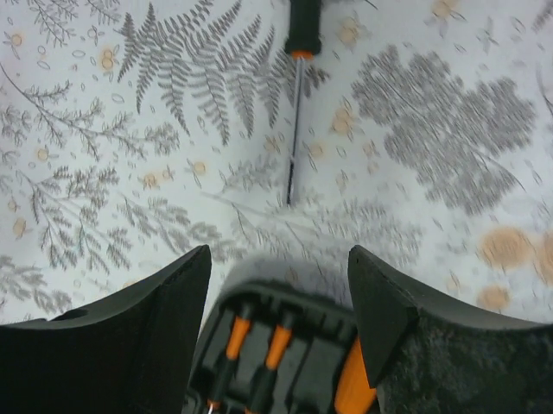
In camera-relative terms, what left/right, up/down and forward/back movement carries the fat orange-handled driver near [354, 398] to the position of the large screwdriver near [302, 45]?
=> left by 0.037 m; up by 0.235 m; back by 0.019 m
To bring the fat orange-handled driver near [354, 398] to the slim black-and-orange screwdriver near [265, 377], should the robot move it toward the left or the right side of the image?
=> left
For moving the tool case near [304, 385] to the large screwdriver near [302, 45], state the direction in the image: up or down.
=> up
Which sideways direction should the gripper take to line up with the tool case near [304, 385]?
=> right
